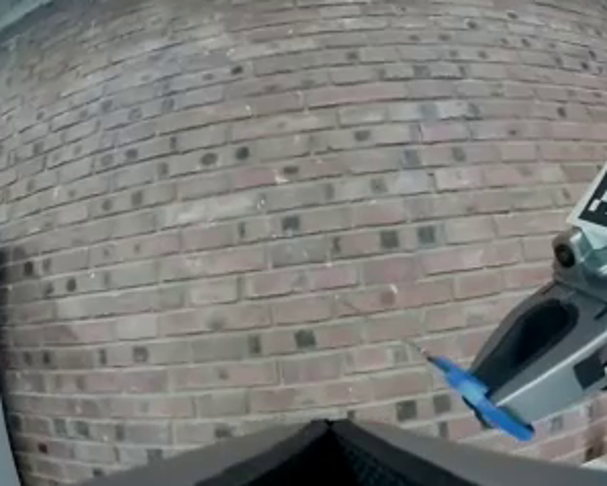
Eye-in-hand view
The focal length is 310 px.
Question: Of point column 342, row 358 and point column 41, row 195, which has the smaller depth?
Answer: point column 342, row 358

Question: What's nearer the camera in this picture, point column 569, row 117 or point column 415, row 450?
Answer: point column 415, row 450

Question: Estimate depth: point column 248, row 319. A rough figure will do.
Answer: 0.61 m

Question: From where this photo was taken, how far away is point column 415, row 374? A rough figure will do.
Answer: 0.56 m

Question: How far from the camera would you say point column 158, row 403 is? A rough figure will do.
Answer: 0.59 m

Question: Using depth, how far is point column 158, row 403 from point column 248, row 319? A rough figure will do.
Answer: 0.28 m

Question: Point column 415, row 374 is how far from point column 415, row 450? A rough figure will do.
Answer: 0.56 m

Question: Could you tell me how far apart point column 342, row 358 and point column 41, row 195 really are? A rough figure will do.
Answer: 0.89 m

